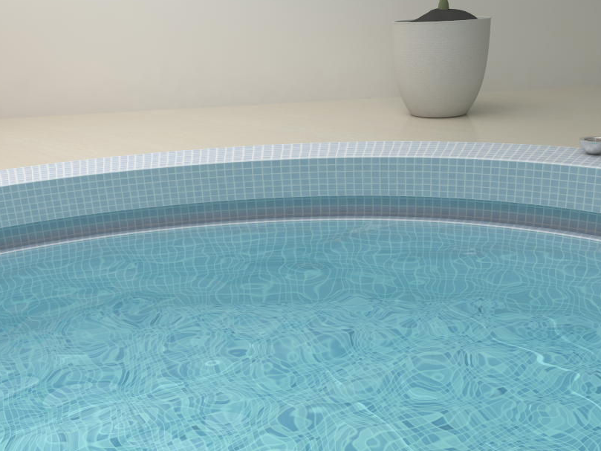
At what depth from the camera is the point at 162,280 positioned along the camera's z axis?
2.78m

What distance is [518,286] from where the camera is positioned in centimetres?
257

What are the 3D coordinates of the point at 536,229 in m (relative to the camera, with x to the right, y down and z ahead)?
(1.12, 0.02, 3.14)

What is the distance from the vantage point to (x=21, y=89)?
550cm

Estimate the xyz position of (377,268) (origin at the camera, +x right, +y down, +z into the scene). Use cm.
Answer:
(32, 18, 280)

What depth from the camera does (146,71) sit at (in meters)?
5.49

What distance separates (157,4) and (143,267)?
10.3 feet

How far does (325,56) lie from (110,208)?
2826 millimetres

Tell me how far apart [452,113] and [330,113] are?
3.05 ft

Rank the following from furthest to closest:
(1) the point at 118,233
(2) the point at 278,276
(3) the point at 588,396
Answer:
(1) the point at 118,233 → (2) the point at 278,276 → (3) the point at 588,396

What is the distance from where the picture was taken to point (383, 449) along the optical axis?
1.68m

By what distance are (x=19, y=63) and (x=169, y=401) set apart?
4421mm

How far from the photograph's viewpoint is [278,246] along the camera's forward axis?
3.10 m

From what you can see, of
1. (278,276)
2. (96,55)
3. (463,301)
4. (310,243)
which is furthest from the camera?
(96,55)

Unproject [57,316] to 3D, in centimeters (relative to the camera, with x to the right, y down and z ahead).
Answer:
(-93, 35, 249)

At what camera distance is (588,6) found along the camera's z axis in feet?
17.9

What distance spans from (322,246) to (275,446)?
146 cm

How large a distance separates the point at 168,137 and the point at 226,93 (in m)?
1.28

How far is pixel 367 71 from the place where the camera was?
18.2 feet

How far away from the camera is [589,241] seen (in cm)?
298

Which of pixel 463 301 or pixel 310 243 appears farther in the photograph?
pixel 310 243

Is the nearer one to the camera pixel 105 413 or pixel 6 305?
pixel 105 413

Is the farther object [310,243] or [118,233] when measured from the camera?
[118,233]
